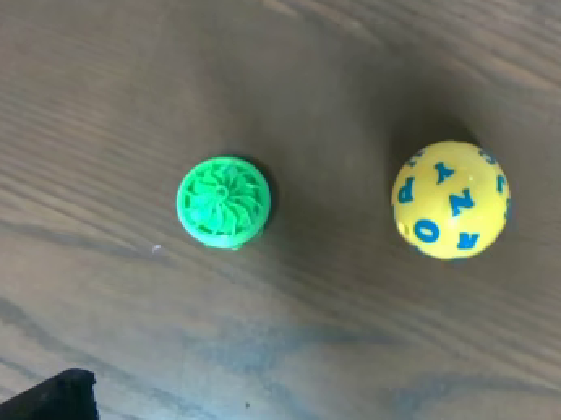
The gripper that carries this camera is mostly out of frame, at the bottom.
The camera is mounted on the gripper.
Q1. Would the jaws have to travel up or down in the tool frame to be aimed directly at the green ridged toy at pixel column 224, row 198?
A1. down

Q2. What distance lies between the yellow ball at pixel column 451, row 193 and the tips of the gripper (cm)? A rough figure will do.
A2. 18

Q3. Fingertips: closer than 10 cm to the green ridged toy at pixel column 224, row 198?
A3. No

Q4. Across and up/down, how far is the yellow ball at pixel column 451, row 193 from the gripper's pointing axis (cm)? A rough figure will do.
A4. right: 6 / down: 4

